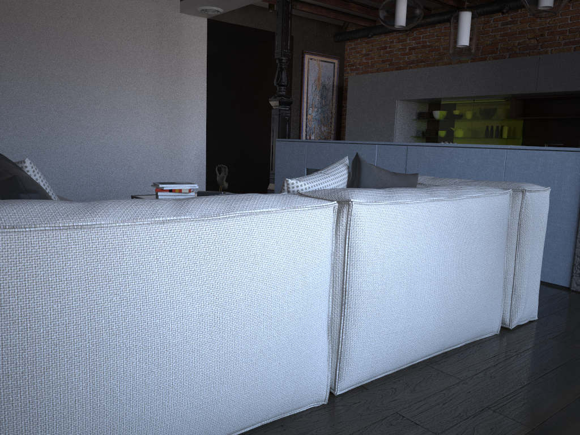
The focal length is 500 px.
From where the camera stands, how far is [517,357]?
6.59 feet

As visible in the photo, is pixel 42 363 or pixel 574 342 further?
pixel 574 342

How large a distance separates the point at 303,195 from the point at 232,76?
788 cm

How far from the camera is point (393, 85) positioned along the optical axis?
6790mm

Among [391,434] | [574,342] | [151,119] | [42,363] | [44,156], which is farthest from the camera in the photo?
[151,119]

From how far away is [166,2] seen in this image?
6.38 metres

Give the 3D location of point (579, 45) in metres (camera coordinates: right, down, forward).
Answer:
(3.23, -1.96, 5.62)

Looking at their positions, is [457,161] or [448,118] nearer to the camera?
[457,161]

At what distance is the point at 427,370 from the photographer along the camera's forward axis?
6.10 feet

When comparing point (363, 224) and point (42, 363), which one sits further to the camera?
point (363, 224)

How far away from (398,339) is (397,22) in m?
3.02

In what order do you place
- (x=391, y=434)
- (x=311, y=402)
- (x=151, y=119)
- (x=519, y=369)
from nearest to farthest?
(x=391, y=434) → (x=311, y=402) → (x=519, y=369) → (x=151, y=119)

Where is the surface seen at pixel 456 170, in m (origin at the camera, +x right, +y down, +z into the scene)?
(1.17, -0.35, 3.54)

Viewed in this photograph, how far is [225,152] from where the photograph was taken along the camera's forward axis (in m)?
9.46

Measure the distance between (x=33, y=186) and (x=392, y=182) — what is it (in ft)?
4.41

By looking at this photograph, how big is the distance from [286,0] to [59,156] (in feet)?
10.2

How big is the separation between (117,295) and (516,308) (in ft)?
6.14

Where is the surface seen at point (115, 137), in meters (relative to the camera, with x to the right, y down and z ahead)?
(-2.16, -1.03, 6.22)

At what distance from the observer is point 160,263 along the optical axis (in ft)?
3.81

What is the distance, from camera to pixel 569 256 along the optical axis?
2.99 m

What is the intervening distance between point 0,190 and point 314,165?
3.43 m

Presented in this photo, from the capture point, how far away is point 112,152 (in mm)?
6230

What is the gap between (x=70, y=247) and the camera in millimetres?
1042
